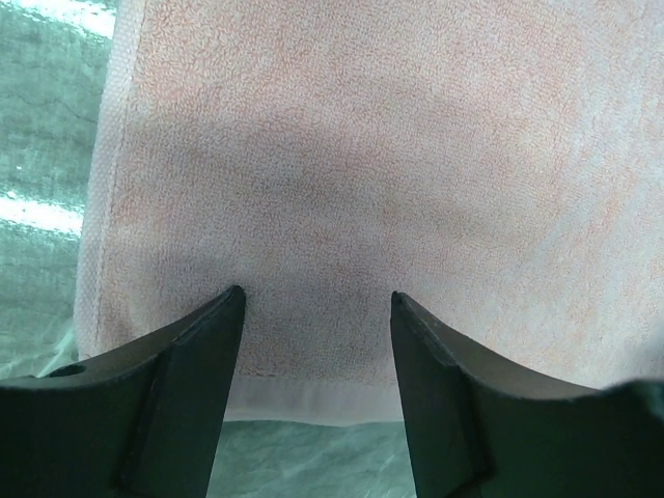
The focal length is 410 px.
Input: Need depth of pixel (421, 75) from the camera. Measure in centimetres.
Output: 14.6
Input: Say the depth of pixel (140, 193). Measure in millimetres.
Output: 130
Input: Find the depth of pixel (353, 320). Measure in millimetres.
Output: 170
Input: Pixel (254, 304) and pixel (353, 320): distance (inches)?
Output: 1.7
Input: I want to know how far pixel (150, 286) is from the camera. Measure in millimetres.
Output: 141
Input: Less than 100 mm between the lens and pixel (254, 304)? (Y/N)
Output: N
